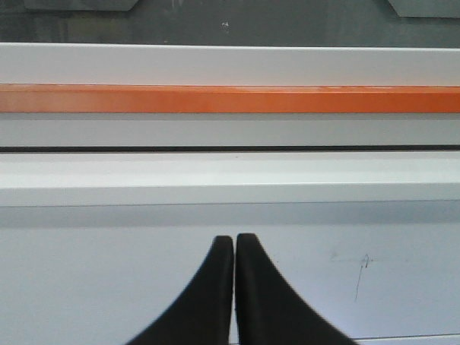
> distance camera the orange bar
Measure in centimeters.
33 cm
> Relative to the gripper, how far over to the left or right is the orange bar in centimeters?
19 cm left
